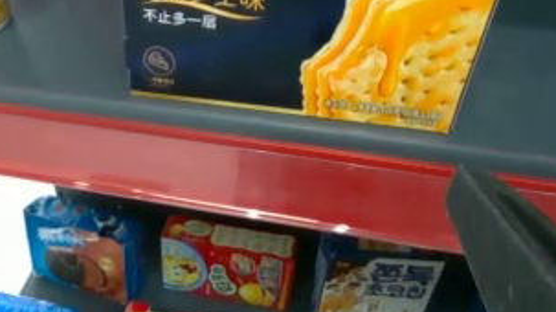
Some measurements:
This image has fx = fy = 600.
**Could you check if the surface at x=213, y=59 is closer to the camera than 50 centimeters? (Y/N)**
Y

